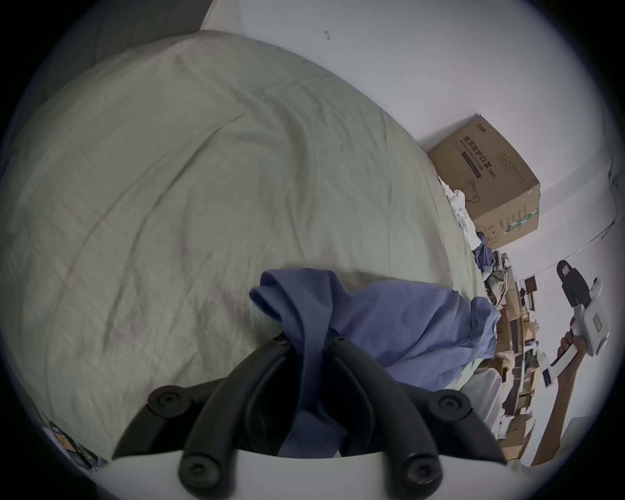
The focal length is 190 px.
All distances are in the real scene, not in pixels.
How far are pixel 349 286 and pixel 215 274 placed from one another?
0.376 ft

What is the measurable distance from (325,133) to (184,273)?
27.5cm

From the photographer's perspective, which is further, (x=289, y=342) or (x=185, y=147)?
(x=185, y=147)

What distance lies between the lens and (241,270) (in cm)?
12.0

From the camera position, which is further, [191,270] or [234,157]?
[234,157]

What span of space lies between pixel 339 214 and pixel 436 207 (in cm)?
43.1

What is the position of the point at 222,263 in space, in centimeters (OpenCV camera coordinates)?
(-6.1, 0.9, 11.5)

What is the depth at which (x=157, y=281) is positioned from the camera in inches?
3.43

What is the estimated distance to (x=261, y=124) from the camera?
0.615 feet

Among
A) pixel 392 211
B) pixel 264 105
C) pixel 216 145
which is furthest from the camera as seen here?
pixel 392 211

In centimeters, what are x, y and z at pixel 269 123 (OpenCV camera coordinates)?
(-5.5, -16.2, 19.6)

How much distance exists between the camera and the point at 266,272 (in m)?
0.121

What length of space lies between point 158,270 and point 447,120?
1.379m

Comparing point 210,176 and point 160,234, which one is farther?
point 210,176

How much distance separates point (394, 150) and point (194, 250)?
52.9cm

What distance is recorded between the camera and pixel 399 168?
1.279ft

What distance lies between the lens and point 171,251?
9.8 centimetres

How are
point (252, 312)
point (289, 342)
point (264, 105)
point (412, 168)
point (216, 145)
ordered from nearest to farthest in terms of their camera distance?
point (289, 342)
point (252, 312)
point (216, 145)
point (264, 105)
point (412, 168)

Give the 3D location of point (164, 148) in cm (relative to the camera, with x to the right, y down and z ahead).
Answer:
(-13.2, -9.1, 11.3)

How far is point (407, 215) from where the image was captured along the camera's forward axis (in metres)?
0.304

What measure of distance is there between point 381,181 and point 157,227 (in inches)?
12.57

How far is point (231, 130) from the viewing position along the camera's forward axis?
160 mm

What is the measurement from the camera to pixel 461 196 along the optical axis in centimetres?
68.5
